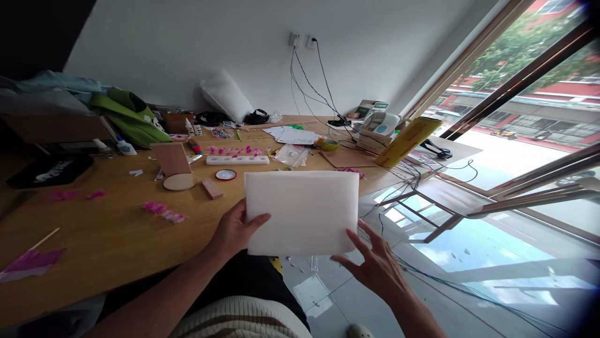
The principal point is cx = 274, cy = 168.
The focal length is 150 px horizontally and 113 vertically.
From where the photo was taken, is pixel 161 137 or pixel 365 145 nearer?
pixel 161 137

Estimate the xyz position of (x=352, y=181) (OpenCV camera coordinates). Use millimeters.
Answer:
(148, 33, 277)

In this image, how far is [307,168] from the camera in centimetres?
66.1

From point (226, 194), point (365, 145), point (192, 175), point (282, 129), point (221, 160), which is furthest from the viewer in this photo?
point (282, 129)

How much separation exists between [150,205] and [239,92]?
3.551 feet

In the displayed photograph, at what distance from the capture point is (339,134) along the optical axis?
3.850 feet

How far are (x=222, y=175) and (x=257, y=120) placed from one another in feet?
2.611

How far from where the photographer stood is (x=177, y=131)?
763 millimetres

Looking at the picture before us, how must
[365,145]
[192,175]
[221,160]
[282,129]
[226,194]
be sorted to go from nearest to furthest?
[226,194]
[192,175]
[221,160]
[365,145]
[282,129]

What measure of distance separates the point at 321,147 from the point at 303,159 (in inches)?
9.05

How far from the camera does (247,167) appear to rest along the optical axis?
1.988 ft

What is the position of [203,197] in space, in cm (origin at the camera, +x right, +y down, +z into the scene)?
(-21.2, 11.4, 44.1)

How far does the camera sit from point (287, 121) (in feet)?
4.209

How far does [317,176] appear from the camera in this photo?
0.255m

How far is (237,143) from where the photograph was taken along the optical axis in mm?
790

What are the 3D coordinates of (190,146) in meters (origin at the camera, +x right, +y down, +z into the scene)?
(-0.401, -0.141, 0.705)

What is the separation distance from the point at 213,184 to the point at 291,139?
62.4 cm

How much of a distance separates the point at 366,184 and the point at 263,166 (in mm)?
457

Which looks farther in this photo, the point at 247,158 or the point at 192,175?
the point at 247,158

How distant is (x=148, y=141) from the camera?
59.2cm

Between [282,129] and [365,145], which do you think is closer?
[365,145]

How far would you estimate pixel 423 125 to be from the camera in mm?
609

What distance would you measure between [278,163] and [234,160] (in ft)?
0.625
